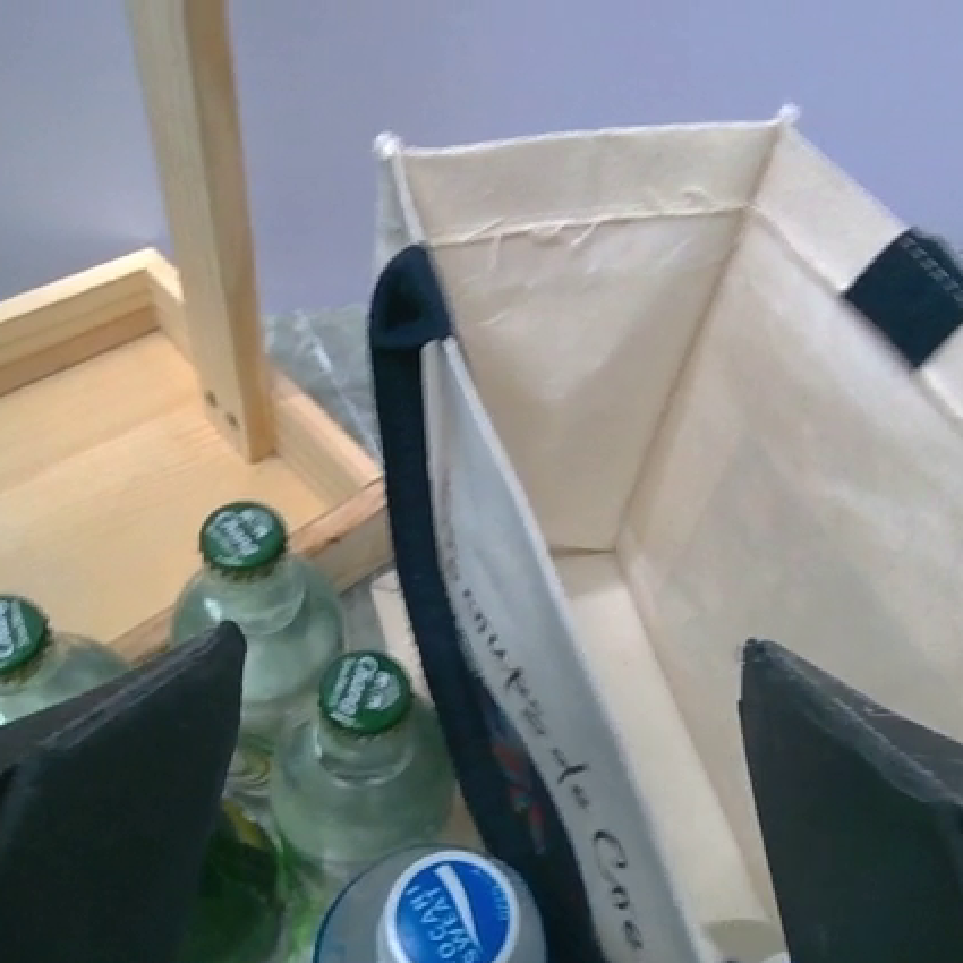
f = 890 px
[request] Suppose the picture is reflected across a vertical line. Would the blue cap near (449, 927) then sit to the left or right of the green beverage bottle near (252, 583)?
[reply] left
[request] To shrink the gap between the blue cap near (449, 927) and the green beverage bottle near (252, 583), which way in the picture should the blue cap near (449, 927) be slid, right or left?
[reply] left
